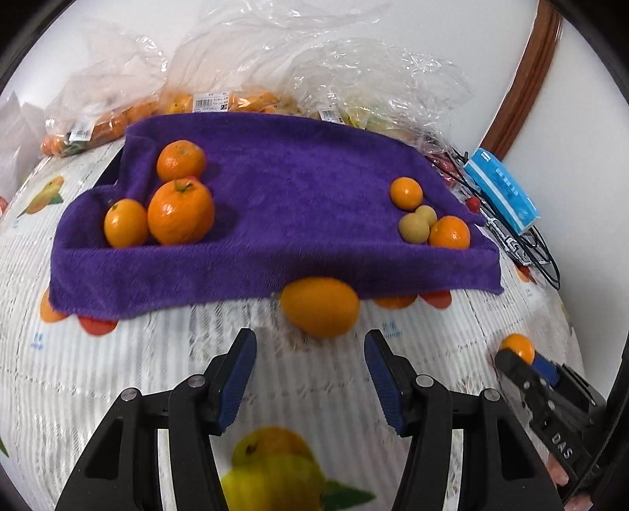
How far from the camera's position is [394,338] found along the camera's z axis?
147 mm

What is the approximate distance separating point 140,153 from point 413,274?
0.819ft

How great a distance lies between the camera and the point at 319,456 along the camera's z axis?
96mm

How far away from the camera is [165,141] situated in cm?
19.5

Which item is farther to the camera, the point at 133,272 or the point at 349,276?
the point at 349,276

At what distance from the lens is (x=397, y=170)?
274mm

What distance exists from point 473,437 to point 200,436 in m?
0.08

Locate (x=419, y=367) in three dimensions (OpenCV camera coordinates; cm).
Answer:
(7.1, 6.2, 13.8)

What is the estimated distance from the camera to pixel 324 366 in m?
0.13

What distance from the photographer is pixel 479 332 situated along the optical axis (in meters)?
0.17

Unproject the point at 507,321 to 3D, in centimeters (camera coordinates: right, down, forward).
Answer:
(20.3, 5.0, 18.6)

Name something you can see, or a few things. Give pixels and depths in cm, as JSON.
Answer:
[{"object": "loose orange", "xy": [319, 307], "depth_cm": 11.7}, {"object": "purple towel", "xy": [275, 189], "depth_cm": 19.8}]

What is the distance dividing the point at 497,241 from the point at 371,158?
0.22 m

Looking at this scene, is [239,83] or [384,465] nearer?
[384,465]

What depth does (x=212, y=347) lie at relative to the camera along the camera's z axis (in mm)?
117

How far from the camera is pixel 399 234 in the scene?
200mm

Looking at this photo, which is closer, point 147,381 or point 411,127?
point 147,381

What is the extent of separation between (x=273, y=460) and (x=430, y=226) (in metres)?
0.21
